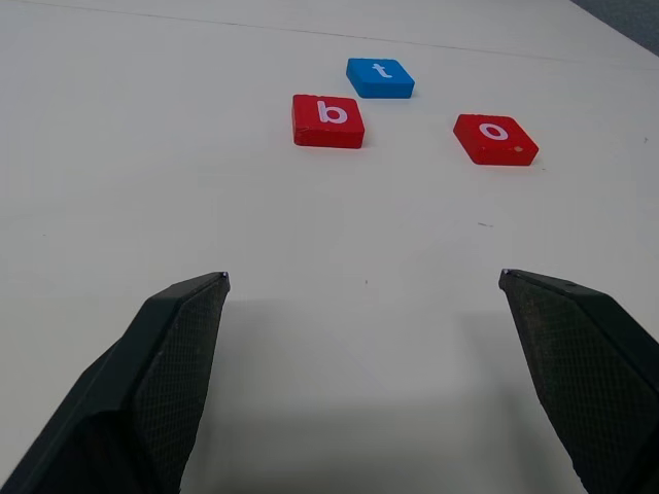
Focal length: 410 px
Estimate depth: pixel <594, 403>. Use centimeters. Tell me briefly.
From the viewpoint of this photo, pixel <594, 403> is 6.9 cm away.
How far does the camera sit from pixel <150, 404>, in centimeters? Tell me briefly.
Along the camera's viewing axis, pixel <150, 404> is 6.1 cm out.
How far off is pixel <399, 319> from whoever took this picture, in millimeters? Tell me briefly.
Pixel <399, 319> appears at a camera distance of 120 mm.
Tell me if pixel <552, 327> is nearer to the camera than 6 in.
yes
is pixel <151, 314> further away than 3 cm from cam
yes
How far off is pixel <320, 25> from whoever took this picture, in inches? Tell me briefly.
The estimated depth of pixel <320, 25> from the camera is 11.6 in.
